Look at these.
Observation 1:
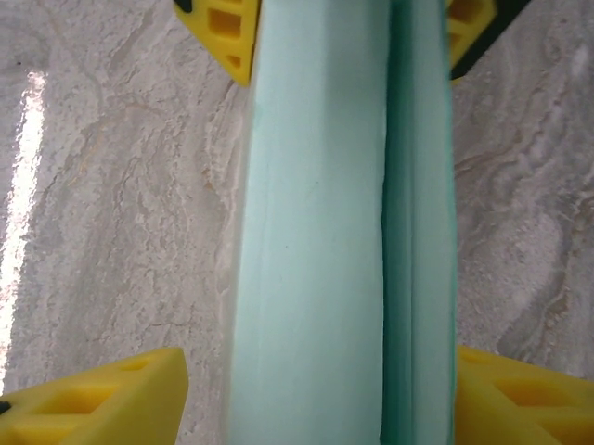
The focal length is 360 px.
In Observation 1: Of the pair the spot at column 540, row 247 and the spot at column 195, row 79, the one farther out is the spot at column 540, row 247.
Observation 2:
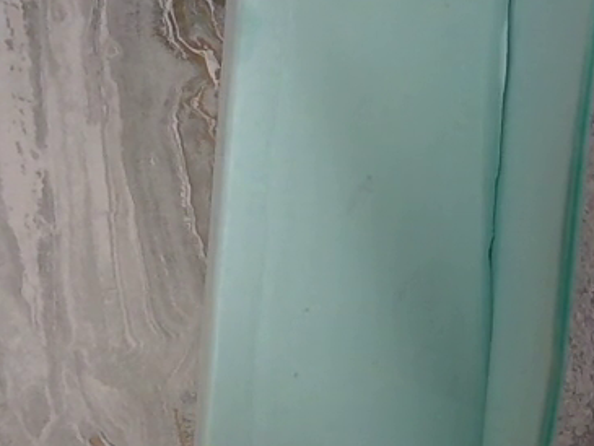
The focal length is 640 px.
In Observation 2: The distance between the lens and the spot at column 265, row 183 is 8 centimetres.
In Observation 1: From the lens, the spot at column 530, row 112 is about 26 centimetres away.
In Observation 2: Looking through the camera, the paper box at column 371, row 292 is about 7 centimetres away.
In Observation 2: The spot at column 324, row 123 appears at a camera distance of 8 centimetres.
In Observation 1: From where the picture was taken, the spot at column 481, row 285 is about 23 centimetres away.
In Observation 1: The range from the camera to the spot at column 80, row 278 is 17 centimetres.
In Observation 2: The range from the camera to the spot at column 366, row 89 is 8 centimetres.
